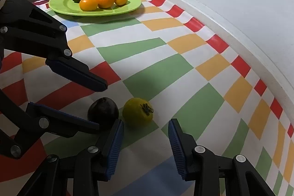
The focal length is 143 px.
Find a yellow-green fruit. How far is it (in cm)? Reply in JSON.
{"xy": [137, 111], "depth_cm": 12.2}
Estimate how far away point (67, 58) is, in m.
0.102
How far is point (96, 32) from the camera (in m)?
0.213
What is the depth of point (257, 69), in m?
0.247
